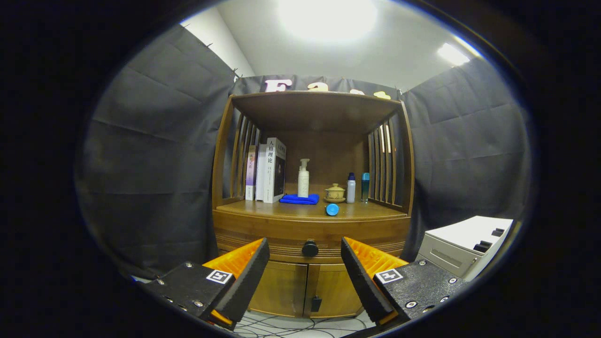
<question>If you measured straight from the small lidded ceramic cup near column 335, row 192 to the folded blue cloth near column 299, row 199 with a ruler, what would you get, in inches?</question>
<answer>5.5 in.</answer>
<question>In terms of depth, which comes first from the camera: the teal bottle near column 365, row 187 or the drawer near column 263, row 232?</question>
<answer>The drawer.</answer>
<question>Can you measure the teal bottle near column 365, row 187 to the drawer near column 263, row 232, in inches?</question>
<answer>17.8 in.</answer>
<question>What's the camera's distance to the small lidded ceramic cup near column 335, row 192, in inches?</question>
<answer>22.4 in.</answer>
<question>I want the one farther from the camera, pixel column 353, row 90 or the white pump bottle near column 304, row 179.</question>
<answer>Pixel column 353, row 90.</answer>
